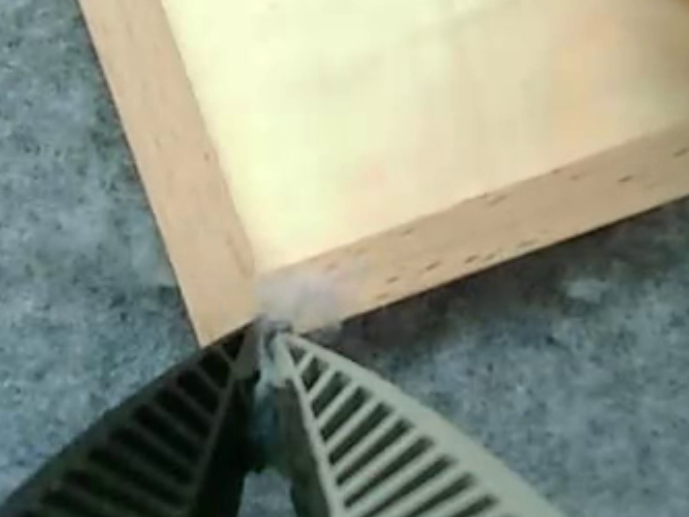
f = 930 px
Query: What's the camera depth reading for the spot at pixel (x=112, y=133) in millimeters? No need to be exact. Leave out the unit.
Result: 135
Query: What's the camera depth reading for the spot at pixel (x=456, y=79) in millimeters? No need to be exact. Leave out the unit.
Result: 130
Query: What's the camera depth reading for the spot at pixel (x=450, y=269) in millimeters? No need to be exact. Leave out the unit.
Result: 123
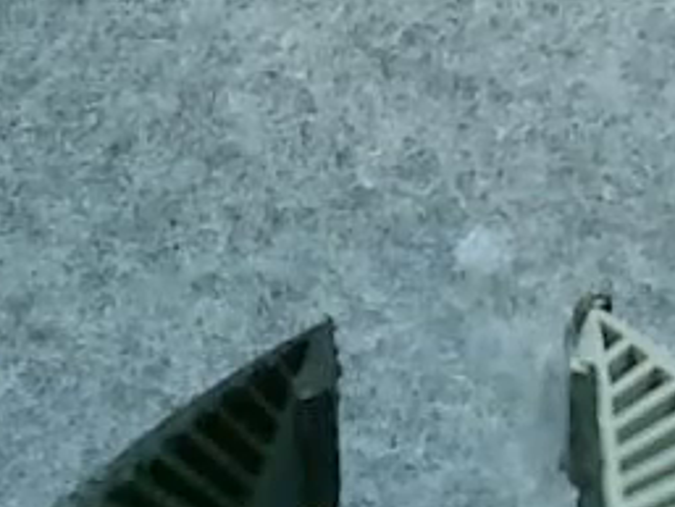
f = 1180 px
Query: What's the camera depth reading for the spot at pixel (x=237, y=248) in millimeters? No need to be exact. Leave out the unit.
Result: 179
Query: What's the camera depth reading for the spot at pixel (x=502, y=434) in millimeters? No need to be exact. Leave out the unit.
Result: 160
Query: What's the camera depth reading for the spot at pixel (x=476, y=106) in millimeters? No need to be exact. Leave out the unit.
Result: 172
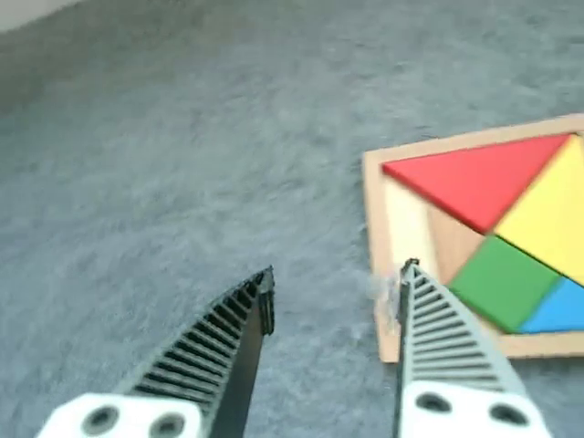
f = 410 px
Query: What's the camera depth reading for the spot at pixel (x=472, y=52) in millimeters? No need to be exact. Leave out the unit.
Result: 259
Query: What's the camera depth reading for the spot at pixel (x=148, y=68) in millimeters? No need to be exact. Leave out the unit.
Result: 354
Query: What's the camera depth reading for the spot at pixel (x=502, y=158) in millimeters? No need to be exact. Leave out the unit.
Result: 217
